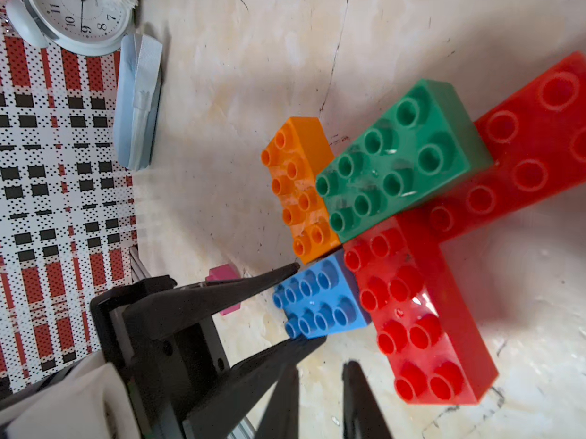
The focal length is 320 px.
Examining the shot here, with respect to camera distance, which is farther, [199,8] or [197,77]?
[197,77]

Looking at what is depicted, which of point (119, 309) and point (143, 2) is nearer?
point (119, 309)

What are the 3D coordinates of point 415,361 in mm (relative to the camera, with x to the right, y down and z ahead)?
(46, 49, 118)

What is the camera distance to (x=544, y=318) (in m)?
0.115

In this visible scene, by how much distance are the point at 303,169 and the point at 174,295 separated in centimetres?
9.0

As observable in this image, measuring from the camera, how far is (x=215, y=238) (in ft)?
1.120

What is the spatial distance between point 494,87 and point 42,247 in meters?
0.749

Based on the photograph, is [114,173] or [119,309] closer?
[119,309]

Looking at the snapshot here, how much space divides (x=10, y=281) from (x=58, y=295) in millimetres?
80

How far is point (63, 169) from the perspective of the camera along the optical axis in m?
0.603

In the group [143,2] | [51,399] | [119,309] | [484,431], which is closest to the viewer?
[51,399]

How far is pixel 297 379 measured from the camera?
10.3 cm

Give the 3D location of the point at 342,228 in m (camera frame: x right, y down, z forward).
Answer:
(0.021, 0.003, 0.130)

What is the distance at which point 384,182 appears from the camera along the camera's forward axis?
10.8 centimetres

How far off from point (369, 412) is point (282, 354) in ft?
0.340

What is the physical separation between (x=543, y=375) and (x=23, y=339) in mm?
825

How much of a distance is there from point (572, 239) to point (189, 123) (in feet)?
1.108

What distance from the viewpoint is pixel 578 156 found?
0.263 ft

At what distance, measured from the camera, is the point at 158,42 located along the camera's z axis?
1.153ft

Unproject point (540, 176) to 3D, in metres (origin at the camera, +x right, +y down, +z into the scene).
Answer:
(0.072, -0.012, 0.088)

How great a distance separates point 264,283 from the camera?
179 mm

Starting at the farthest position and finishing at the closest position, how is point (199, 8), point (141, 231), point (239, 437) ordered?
point (141, 231)
point (239, 437)
point (199, 8)

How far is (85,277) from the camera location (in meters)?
0.681
